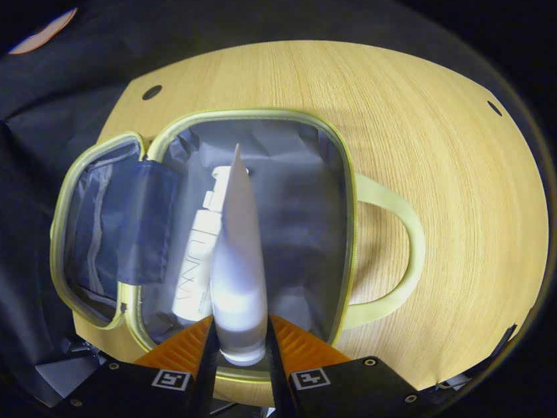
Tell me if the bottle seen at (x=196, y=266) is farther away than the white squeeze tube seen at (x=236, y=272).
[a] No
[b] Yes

b

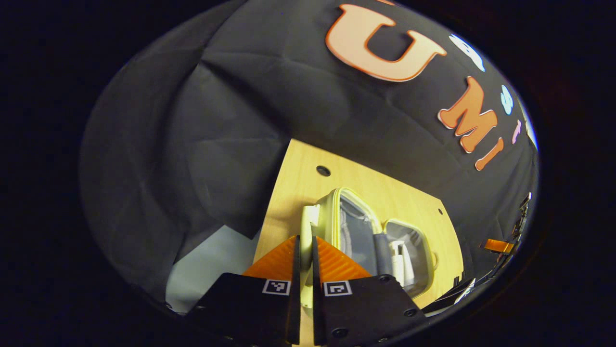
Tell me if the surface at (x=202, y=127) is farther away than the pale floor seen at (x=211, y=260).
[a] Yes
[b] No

b

